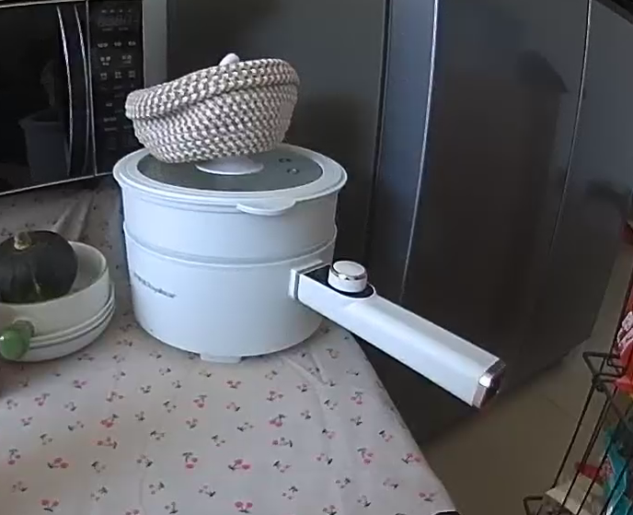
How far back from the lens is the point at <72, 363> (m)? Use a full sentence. The camera sees the point at <72, 363> at a depth of 0.52 m.
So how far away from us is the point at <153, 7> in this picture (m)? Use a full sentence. Along the camera's viewing axis, the point at <153, 7> is 0.93 m out.
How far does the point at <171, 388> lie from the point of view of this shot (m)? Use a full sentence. The distance from the camera to the point at <171, 388> is 0.51 m.
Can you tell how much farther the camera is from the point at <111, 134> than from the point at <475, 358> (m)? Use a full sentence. Seen from the camera, the point at <111, 134> lies further off than the point at <475, 358> by about 0.26 m.
